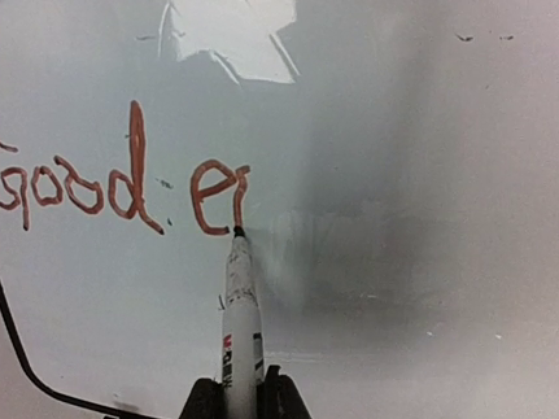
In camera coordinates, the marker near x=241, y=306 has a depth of twelve centimetres.
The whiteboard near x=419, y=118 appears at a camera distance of twelve centimetres.
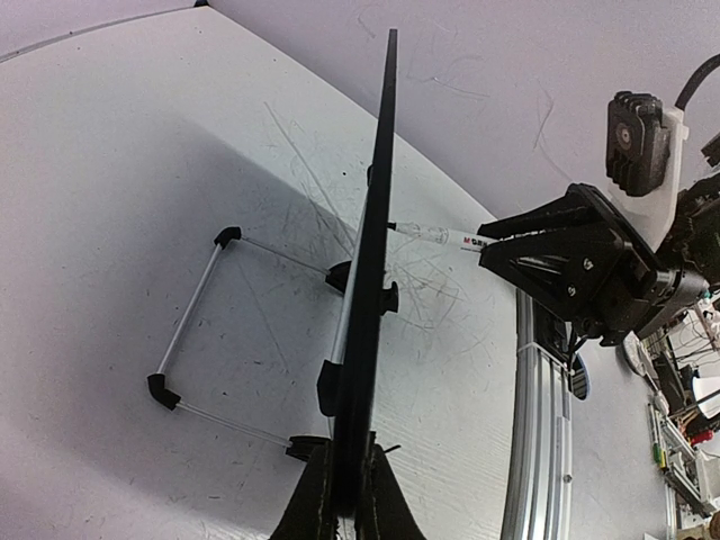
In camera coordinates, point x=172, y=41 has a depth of forty-four centimetres.
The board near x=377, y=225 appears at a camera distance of nine centimetres.
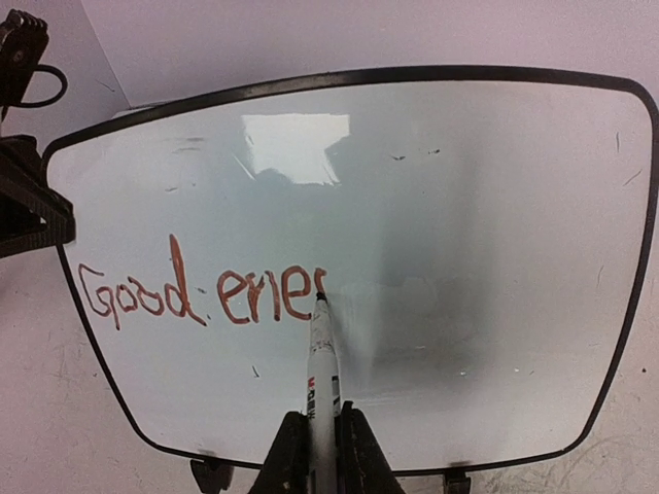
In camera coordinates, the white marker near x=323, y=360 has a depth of eleven centimetres.
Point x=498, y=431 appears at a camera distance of sixteen centimetres.
